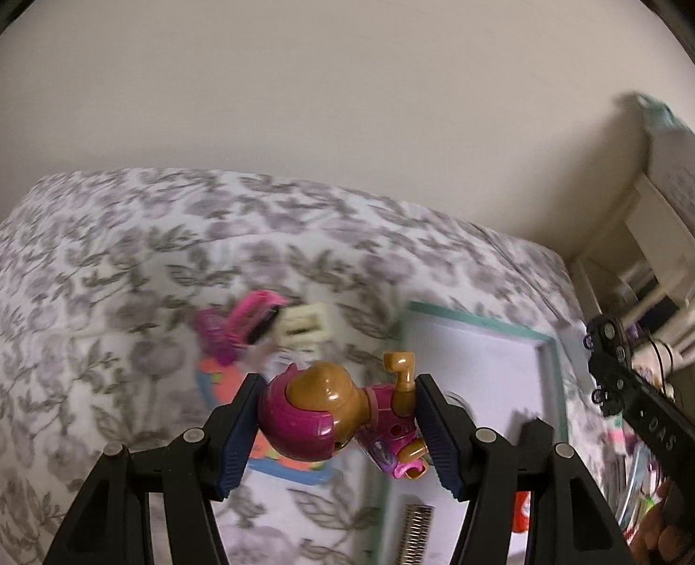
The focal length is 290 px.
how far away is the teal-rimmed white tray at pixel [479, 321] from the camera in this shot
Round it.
I'd say 31 cm.
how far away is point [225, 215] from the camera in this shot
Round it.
I'd say 37 cm.
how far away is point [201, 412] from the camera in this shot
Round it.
I'd say 22 cm.
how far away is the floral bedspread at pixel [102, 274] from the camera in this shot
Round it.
I'd say 28 cm.
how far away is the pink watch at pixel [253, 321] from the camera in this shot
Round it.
I'd say 25 cm.
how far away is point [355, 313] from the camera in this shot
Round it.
I'd say 32 cm.
